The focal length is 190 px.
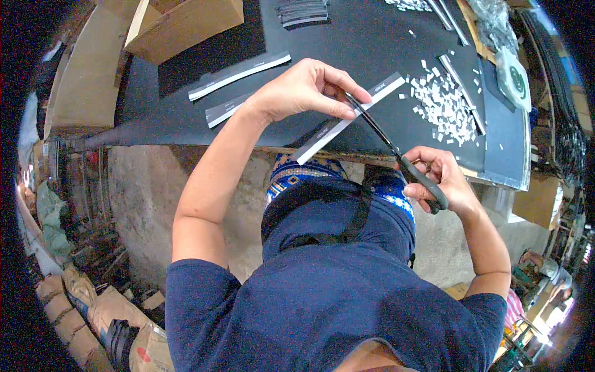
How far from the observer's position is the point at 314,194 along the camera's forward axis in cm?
38.0

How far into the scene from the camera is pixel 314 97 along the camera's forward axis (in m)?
0.194

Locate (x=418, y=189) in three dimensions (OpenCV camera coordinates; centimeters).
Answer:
(12.8, 0.7, 19.5)

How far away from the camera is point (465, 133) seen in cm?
29.2

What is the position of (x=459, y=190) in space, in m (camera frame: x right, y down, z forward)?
(0.184, 0.008, 0.177)

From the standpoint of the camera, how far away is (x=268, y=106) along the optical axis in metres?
0.195

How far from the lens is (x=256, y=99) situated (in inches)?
7.62

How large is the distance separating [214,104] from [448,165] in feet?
1.265

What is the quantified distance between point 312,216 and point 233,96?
26.2 cm

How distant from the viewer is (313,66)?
7.41 inches

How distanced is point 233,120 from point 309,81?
0.098 m

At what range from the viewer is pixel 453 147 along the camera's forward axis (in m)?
0.300

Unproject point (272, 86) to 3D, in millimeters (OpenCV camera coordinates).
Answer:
(-40, -108, 190)

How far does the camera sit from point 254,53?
0.282 m

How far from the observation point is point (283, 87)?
188 millimetres
